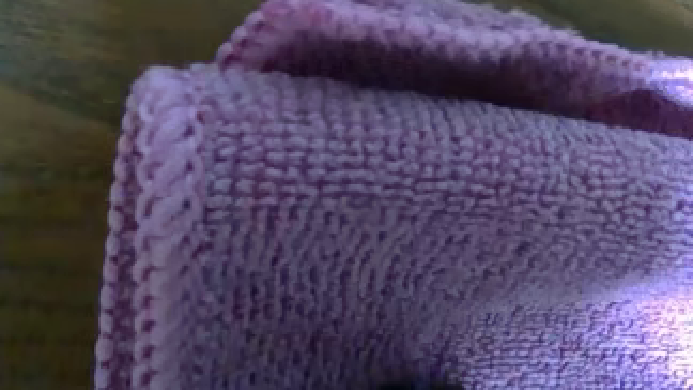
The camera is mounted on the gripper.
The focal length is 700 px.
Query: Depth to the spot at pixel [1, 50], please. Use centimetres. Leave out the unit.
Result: 7.7
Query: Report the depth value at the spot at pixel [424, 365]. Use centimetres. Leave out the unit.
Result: 8.9
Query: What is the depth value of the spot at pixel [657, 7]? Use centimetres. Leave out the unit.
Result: 11.0
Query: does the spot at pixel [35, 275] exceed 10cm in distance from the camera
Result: No
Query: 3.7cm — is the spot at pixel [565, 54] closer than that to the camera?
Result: No
